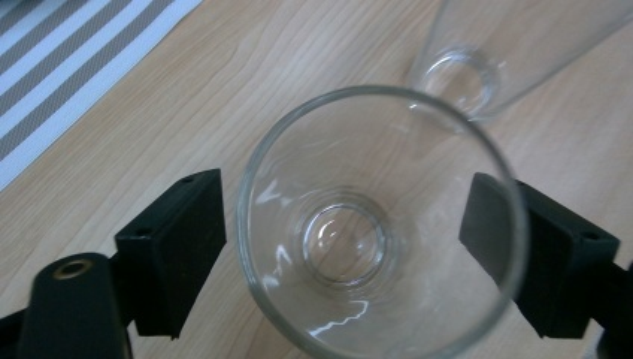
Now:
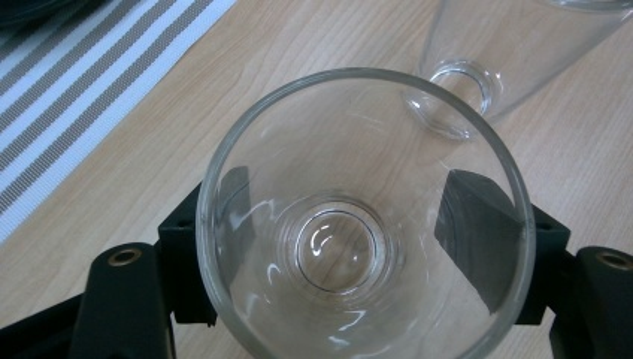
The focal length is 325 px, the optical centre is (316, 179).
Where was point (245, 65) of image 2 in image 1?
[240, 41]
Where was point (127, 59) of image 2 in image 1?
[113, 27]
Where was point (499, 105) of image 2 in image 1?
[502, 96]
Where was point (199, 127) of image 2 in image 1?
[189, 105]
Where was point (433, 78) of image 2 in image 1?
[437, 64]
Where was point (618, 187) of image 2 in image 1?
[613, 184]
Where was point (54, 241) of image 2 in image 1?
[29, 219]
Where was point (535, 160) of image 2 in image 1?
[533, 154]
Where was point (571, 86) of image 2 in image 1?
[572, 80]
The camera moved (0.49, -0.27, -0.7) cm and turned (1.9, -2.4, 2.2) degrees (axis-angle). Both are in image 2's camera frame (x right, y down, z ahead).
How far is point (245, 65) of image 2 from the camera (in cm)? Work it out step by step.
In image 1: (240, 41)
Lens distortion: small
With the camera's turn undone = (240, 41) rotated by (-1.9, 2.4, -2.2) degrees = (250, 57)
Disparity in y = 57 - 65 = -8 px, too small to triangulate
Depth ≈ 21.8 cm
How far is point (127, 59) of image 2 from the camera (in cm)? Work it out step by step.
In image 1: (113, 27)
Lens distortion: small
With the camera's turn undone = (113, 27) rotated by (-1.9, 2.4, -2.2) degrees = (129, 51)
Disparity in y = 51 - 59 = -8 px, too small to triangulate
Depth ≈ 22.3 cm
